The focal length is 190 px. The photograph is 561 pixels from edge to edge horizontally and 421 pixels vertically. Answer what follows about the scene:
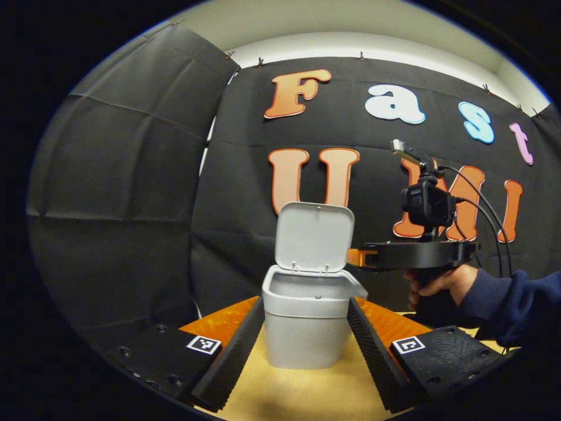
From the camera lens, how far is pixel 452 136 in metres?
0.419

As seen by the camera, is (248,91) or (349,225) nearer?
(349,225)

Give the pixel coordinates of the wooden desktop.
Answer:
(305,392)

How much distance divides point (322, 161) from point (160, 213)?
0.622 metres

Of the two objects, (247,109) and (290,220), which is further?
(247,109)

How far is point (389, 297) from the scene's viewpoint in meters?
0.568

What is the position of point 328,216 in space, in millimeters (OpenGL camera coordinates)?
(128, -19, -482)

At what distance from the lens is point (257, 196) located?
0.739m

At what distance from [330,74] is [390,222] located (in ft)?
2.568

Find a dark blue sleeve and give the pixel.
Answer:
[515,295]

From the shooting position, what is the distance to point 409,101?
48.2 centimetres

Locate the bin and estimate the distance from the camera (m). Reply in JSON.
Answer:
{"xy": [305, 327], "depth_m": 0.295}

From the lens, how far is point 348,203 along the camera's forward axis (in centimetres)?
59.7

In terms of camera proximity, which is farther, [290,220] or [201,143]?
[201,143]

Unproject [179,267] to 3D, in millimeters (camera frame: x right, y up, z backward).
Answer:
(-422, -257, -646)

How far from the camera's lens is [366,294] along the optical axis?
317mm

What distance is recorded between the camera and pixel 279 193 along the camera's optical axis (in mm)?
707

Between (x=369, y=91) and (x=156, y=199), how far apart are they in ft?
3.098

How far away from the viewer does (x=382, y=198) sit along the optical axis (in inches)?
21.68

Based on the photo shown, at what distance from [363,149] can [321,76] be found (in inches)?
18.73
